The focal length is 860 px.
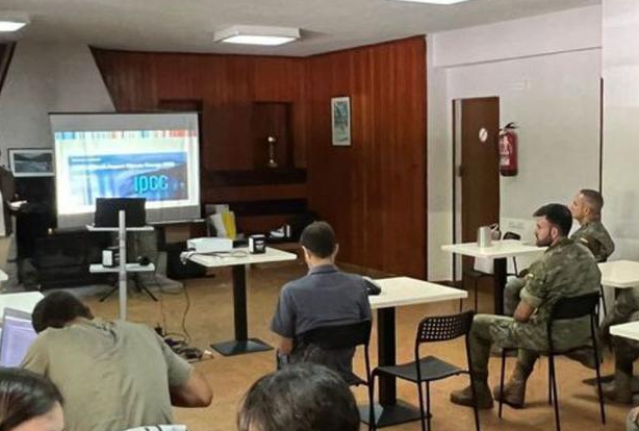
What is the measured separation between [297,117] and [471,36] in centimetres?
351

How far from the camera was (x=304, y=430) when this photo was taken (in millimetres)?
1513

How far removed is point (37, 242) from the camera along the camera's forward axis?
920 cm

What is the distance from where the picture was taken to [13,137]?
379 inches

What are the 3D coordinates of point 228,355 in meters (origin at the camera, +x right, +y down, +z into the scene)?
(-0.66, 1.04, 6.48)

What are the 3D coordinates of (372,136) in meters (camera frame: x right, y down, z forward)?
(0.62, -0.91, 9.97)

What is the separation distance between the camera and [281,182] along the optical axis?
11322mm

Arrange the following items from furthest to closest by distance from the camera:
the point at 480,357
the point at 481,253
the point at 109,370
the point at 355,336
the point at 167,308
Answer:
the point at 167,308 → the point at 481,253 → the point at 480,357 → the point at 355,336 → the point at 109,370

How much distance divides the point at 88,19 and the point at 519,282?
4664mm

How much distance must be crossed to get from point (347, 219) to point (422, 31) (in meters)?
2.75

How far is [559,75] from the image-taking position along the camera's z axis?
25.0 feet

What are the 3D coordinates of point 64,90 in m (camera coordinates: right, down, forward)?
(-2.78, -1.38, 9.82)

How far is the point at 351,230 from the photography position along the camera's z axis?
1055cm

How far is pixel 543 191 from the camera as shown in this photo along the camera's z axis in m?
7.87

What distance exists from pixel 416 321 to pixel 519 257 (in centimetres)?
119

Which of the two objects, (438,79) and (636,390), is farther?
(438,79)

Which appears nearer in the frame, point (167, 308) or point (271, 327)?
point (271, 327)

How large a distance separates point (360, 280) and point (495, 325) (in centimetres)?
105

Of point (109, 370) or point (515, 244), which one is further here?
point (515, 244)

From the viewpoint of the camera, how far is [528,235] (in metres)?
8.02

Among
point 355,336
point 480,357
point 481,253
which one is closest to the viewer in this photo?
point 355,336

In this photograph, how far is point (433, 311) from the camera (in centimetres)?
789

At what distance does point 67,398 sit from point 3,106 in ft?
25.0
